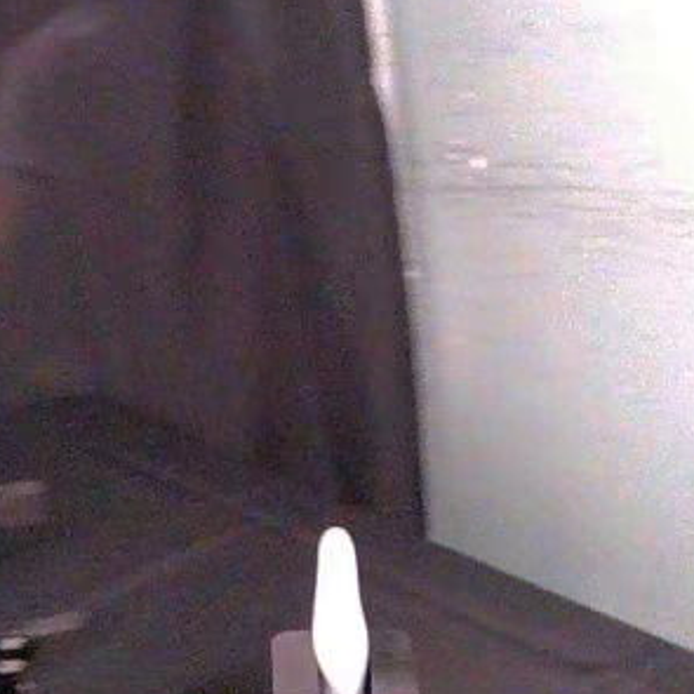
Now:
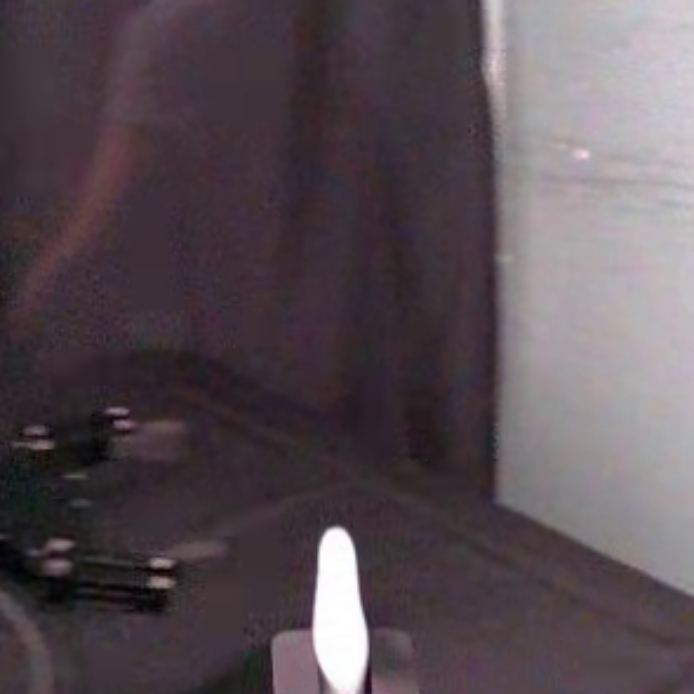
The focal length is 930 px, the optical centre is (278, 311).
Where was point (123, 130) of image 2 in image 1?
[5, 171]
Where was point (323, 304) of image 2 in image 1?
[232, 335]
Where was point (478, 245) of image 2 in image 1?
[384, 263]
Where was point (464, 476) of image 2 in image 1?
[391, 499]
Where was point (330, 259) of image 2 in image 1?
[235, 289]
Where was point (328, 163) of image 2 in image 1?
[224, 190]
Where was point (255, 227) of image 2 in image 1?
[154, 261]
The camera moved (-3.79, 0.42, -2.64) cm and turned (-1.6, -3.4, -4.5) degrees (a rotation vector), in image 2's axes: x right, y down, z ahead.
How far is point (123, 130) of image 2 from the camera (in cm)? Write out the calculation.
In image 1: (5, 171)
Lens distortion: small
Without the rotation = (5, 171) rotated by (1.6, 3.4, 4.5) degrees = (75, 128)
Disparity in x = 75 − 123 = -48 px
Pixels from centre = 75 − 278 = -203 px
Depth = (focal length × move right − pixels from centre × move ahead) ÷ disparity = (930 × (-3.79) − (-203) × (-2.64)) ÷ (-48) = (-3524.7 − 535.92) ÷ (-48) = -4060.62 ÷ (-48) = 84.6 cm
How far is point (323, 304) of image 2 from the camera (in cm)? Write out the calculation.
In image 1: (232, 335)
Lens distortion: small
Without the rotation = (232, 335) rotated by (1.6, 3.4, 4.5) degrees = (286, 308)
Disparity in x = 286 − 323 = -37 px
Pixels from centre = 286 − 278 = 8 px
Depth = (focal length × move right − pixels from centre × move ahead) ÷ disparity = (930 × (-3.79) − 8 × (-2.64)) ÷ (-37) = (-3524.7 − (-21.12)) ÷ (-37) = -3503.58 ÷ (-37) = 94.7 cm
